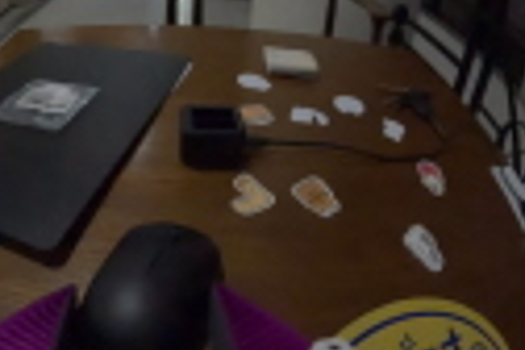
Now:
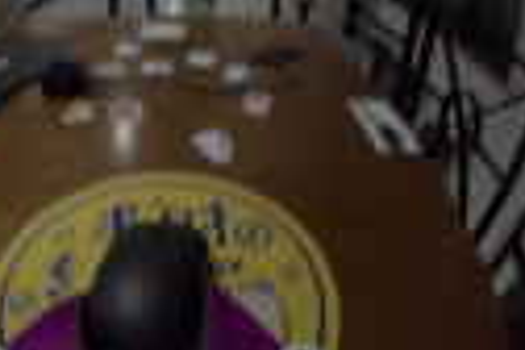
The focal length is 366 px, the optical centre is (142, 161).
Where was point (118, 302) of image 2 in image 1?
moved
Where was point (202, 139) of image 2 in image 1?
[410, 239]
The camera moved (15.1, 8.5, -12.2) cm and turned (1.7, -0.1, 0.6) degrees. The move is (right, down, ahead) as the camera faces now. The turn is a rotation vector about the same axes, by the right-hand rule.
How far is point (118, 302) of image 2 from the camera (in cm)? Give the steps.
Same point in image 1: it moved, so can't triangulate
Estimated depth ≈ 15.1 cm
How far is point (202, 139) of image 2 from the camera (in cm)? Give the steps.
Same point in image 1: (410, 239)
Lens distortion: too large to triangulate
Estimated depth ≈ 33.5 cm
